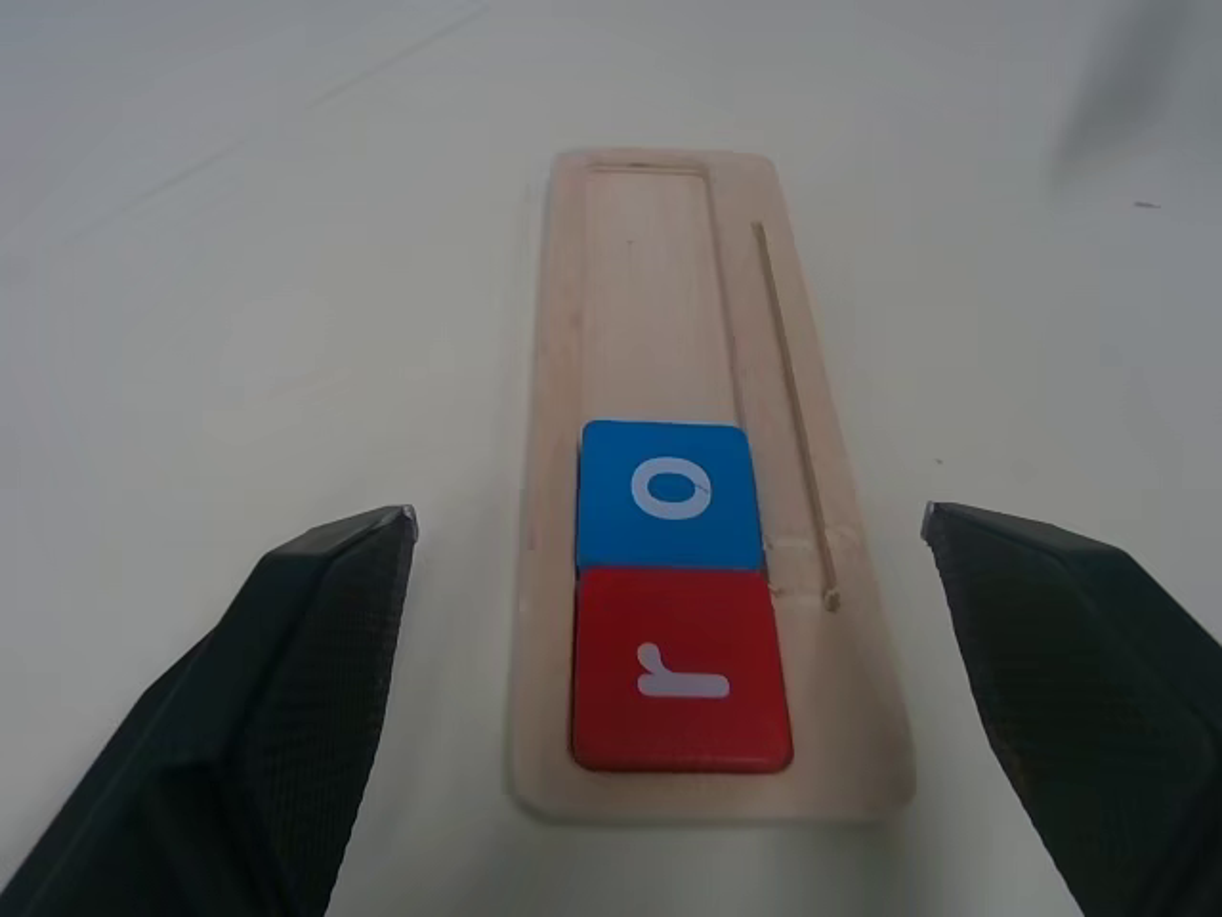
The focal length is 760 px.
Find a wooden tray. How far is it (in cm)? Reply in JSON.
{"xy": [673, 306], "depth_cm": 16.7}
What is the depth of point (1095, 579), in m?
0.071
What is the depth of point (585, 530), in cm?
12.6
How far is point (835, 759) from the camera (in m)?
0.108
